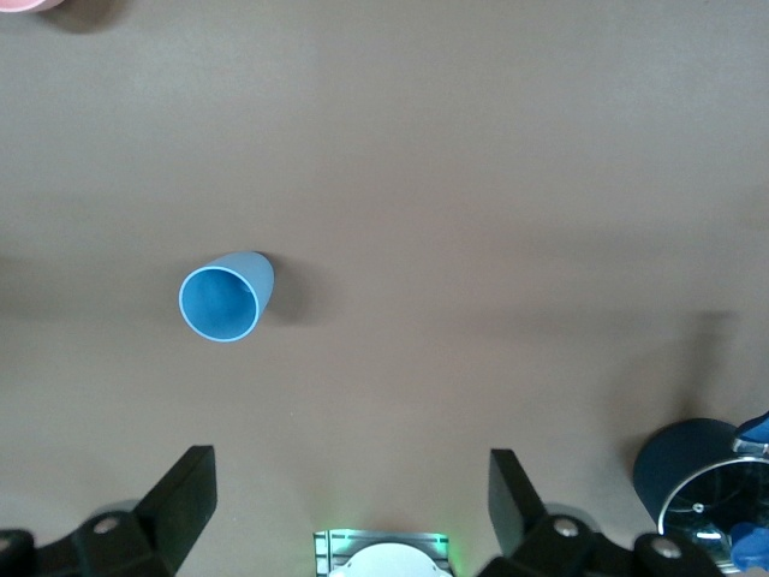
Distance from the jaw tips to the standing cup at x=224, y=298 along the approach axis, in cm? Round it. The standing cup at x=224, y=298 is 35 centimetres ahead.
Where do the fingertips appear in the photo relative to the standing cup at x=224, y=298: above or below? In the photo, the fingertips are below the standing cup at x=224, y=298.
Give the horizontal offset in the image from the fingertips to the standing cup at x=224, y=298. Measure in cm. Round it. Roughly 17 centimetres left.
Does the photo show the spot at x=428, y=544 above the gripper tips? No.
